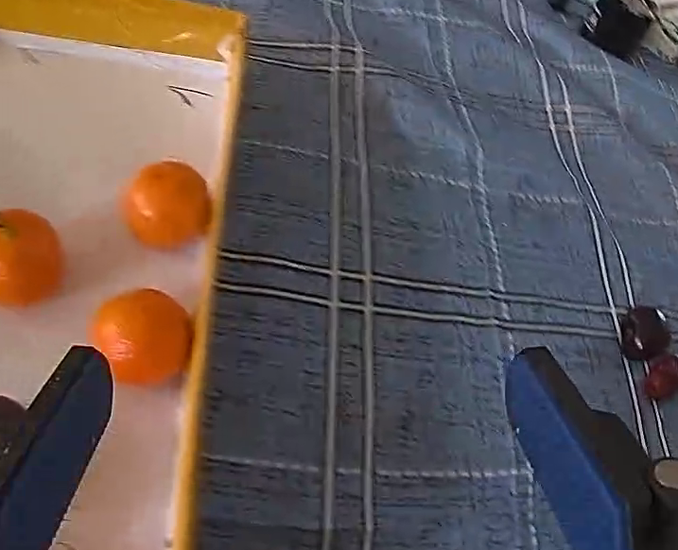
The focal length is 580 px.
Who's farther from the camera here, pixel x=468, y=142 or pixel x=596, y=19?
pixel x=596, y=19
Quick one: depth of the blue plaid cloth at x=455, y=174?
30.2 centimeters
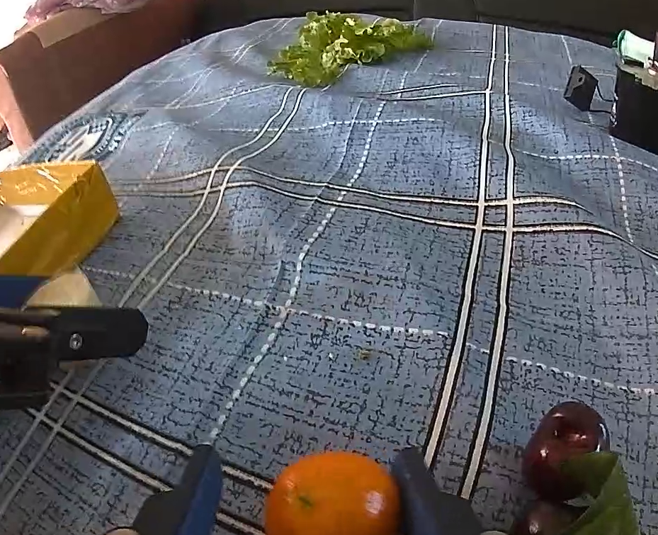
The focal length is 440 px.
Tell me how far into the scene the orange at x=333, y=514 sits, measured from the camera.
8.6 centimeters
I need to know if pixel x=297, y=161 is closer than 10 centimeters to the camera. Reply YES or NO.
NO
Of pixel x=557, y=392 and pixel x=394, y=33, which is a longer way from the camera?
pixel x=394, y=33
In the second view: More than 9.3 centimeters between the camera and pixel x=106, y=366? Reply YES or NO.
YES
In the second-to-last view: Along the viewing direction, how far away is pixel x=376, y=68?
32.2 centimeters
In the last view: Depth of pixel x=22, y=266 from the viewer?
18.3 centimeters
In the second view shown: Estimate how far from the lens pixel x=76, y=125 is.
41.6 centimeters
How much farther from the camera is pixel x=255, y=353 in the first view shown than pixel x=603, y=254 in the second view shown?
5.8 centimeters
